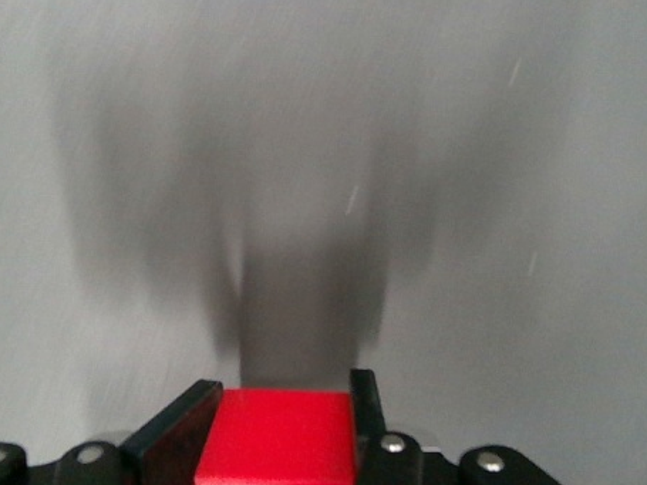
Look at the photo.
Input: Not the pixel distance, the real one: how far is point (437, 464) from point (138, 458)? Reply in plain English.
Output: Around 6.3 cm.
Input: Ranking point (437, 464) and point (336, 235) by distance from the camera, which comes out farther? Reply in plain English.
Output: That would be point (336, 235).
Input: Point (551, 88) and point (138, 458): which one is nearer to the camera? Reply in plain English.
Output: point (138, 458)
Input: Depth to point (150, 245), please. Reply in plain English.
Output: I'd say 16.4 cm.
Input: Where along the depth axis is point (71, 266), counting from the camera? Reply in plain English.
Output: About 16.3 cm from the camera.
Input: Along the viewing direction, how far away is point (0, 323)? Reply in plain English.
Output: 16.5 cm, roughly.
